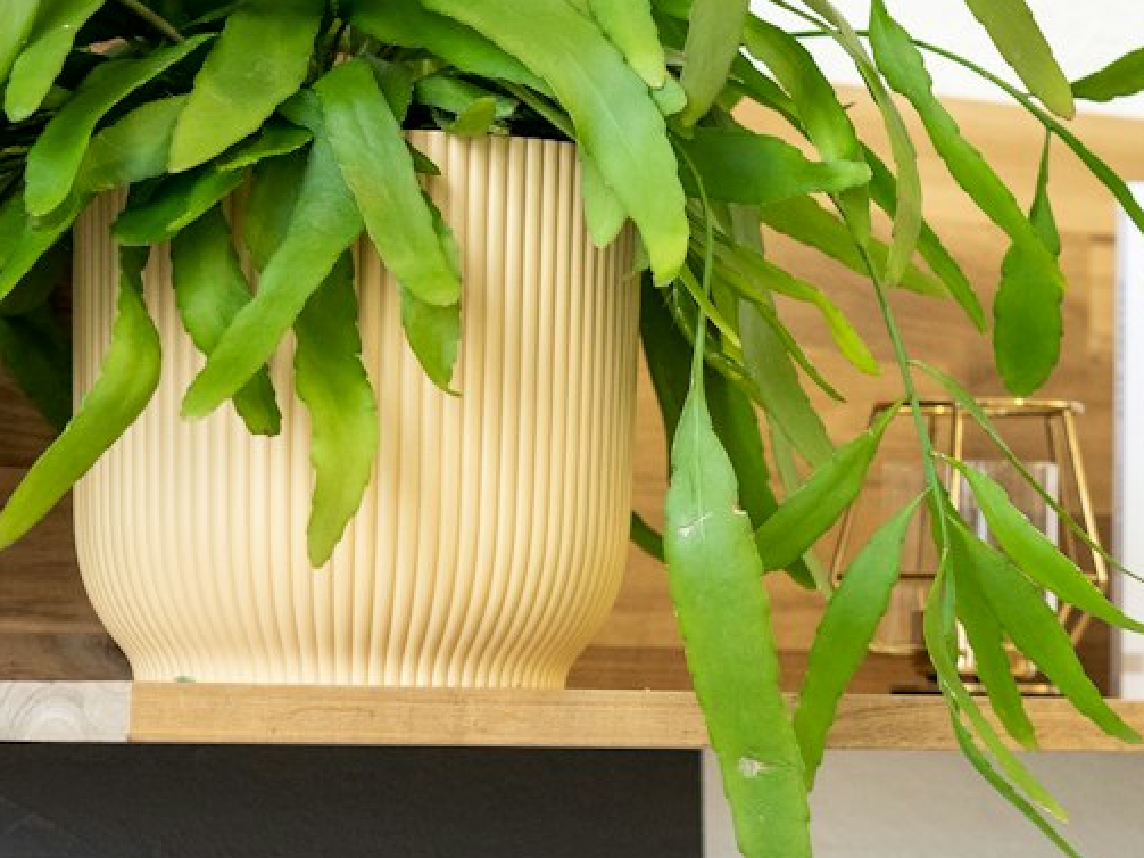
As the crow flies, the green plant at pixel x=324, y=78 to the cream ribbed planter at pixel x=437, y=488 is 11 centimeters.
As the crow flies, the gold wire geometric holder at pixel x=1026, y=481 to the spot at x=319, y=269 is 28 centimeters.
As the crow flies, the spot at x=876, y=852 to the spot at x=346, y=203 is 39 centimeters.
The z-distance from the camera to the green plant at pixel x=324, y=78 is 118 centimeters.
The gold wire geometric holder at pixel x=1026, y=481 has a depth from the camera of 135 centimeters.
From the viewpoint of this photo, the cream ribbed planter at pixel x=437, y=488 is 119 centimeters away.
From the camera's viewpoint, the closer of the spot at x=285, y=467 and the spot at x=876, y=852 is the spot at x=285, y=467.
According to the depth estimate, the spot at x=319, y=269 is 116 centimeters from the camera.
